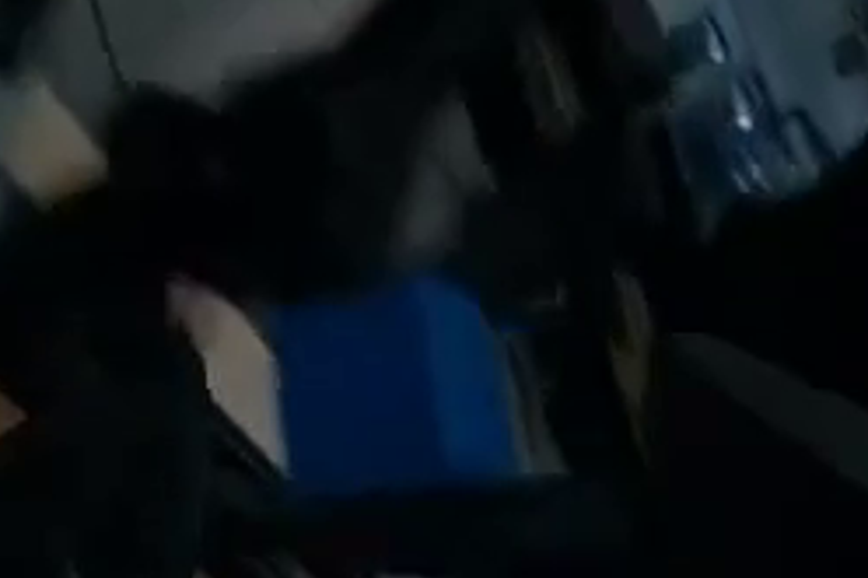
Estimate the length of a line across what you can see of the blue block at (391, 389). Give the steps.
Physical span ~ 3.7 cm
Edge pixels: (377, 290), (406, 484)
Span in the image = sqrt((406 - 377)**2 + (484 - 290)**2) = 196 px
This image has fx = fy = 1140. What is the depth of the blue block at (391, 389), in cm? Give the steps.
Distance from the camera = focal length * physical span / span in the image = 1140 * 3.7 / 196 = 21.5 cm
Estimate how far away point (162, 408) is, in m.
0.09
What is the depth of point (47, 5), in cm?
52.4
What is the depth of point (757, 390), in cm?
9.0
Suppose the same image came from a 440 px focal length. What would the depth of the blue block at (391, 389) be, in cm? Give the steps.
Distance from the camera = focal length * physical span / span in the image = 440 * 3.7 / 196 = 8.3 cm
